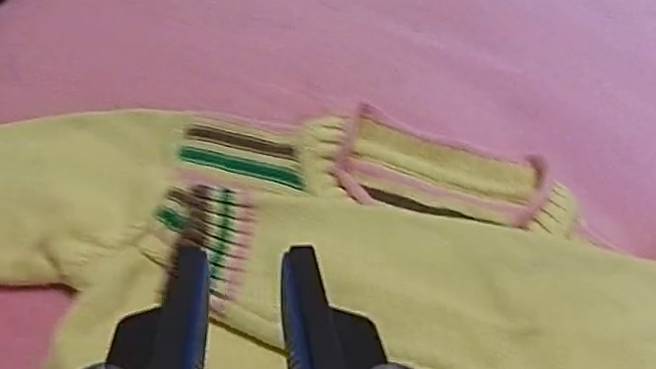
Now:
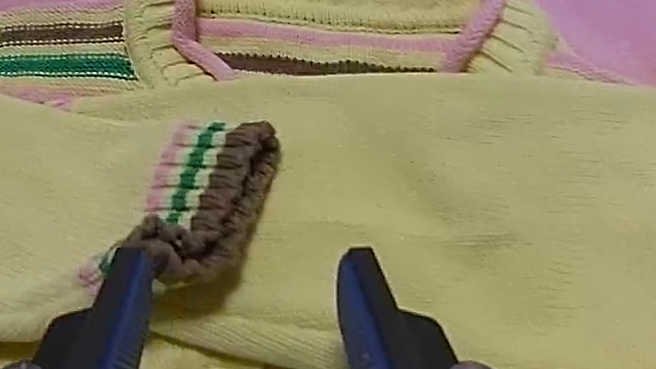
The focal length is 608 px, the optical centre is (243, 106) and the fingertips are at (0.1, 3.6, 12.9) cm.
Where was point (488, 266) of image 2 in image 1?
[527, 346]
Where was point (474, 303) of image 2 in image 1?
[518, 368]
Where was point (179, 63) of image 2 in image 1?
[334, 186]
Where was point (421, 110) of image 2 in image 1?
[495, 248]
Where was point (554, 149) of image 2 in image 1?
[569, 285]
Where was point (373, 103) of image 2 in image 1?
[466, 239]
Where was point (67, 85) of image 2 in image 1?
[245, 180]
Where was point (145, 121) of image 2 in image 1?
[310, 221]
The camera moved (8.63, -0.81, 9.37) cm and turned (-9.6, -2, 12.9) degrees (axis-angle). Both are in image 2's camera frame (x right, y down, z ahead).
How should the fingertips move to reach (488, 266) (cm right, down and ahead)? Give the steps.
Same point in image 1: (527, 346)
Lens distortion: too large to triangulate
Depth by eye ~ 15.4 cm
Right of the camera ~ 6.8 cm
Down from the camera ~ 4.4 cm
Offset = (right, down, depth) - fingertips = (6.8, 4.4, 15.4) - (0.1, 3.6, 12.9) = (6.7, 0.8, 2.5) cm
Between the fingers? no
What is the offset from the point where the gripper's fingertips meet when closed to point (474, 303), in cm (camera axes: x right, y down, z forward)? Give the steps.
Same point in image 1: (518, 368)
Lens distortion: too large to triangulate
Depth by eye ~ 15.0 cm
Right of the camera ~ 6.3 cm
Down from the camera ~ 5.3 cm
Offset = (right, down, depth) - fingertips = (6.3, 5.3, 15.0) - (0.1, 3.6, 12.9) = (6.2, 1.7, 2.1) cm
Between the fingers? no
